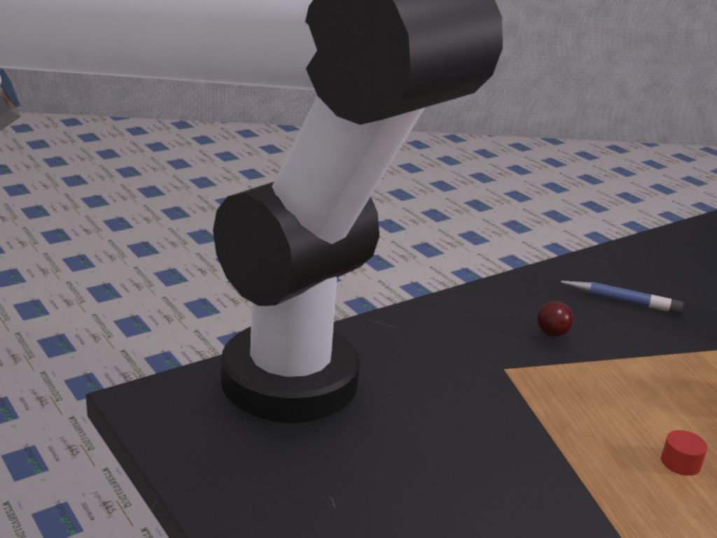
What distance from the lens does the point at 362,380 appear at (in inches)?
35.37

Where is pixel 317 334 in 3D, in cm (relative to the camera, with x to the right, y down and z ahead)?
(-3.8, 6.0, 82.3)

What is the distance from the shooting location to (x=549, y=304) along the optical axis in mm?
991

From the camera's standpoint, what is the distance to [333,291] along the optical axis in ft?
2.691

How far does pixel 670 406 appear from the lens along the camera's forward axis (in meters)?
0.898

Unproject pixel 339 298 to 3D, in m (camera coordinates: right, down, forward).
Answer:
(-0.049, 0.078, 2.347)

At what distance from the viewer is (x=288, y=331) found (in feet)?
2.658

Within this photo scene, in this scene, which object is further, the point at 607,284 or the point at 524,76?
the point at 524,76

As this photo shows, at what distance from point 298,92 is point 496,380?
2.713m

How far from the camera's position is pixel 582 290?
1097 mm

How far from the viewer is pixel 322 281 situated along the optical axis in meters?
0.798

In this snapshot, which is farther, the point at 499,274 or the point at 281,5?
the point at 499,274

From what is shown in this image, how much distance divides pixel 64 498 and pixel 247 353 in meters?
0.933

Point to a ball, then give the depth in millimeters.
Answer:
(555, 319), 978 millimeters

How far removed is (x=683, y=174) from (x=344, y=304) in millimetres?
1713

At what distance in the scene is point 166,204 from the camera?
109.85 inches

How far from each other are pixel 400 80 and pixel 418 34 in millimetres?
32

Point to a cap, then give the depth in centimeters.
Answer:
(683, 452), 79.4 centimeters
